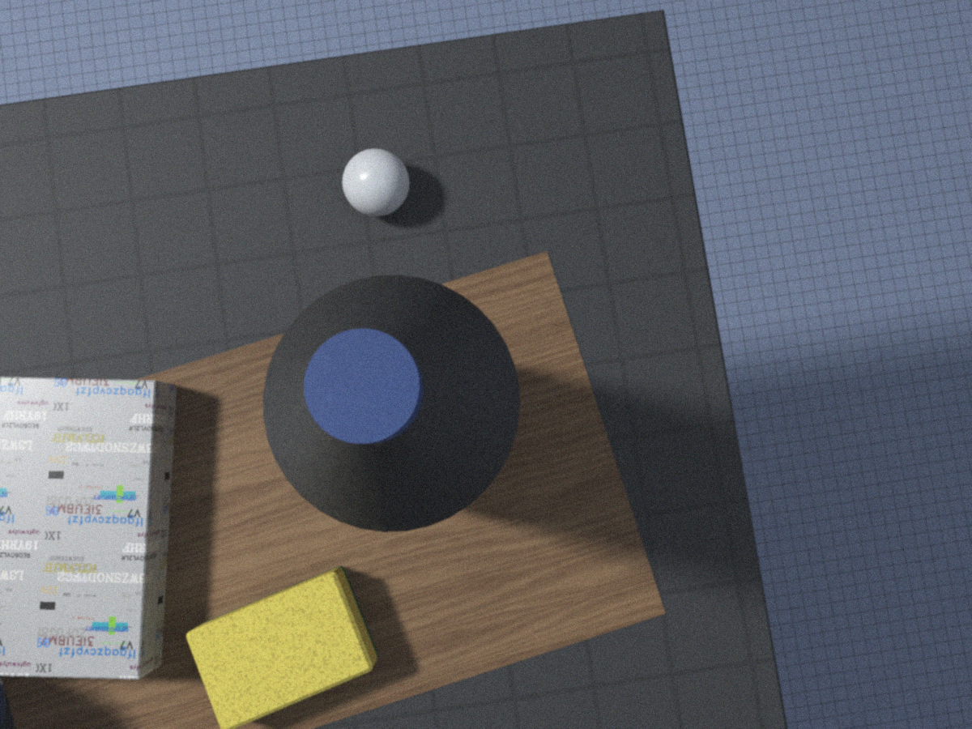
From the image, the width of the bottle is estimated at 86 mm.
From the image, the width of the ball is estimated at 37 mm.
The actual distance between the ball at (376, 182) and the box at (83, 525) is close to 245 mm.
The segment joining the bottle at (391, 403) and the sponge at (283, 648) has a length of 314 mm.
